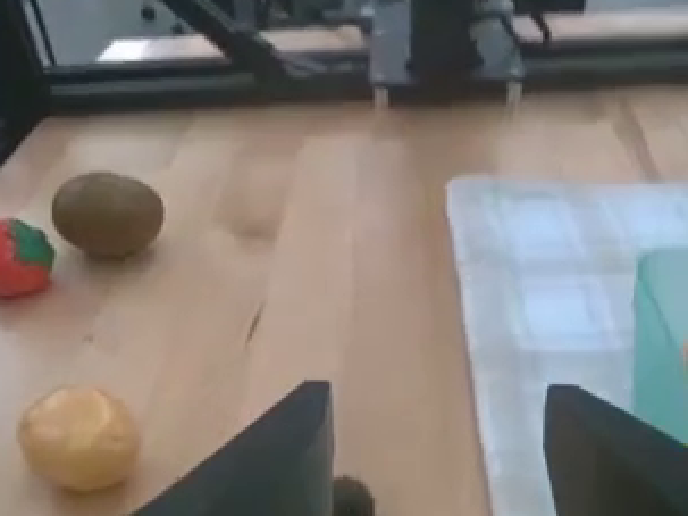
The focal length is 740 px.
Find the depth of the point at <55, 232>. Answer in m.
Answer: 0.489
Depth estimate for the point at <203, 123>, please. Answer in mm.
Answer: 612
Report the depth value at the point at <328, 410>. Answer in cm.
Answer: 9.7
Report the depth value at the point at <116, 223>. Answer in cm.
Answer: 44.0
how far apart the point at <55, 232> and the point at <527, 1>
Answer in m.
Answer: 2.076
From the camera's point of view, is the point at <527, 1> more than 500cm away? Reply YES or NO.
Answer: NO
